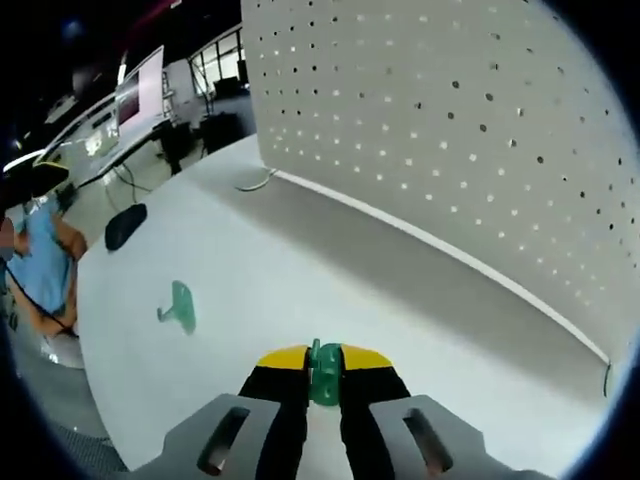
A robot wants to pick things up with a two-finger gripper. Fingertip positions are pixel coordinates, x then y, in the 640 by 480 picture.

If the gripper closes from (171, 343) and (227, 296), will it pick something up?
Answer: No

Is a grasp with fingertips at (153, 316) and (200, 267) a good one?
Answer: No

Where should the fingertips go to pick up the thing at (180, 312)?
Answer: [[174, 329], [191, 273]]

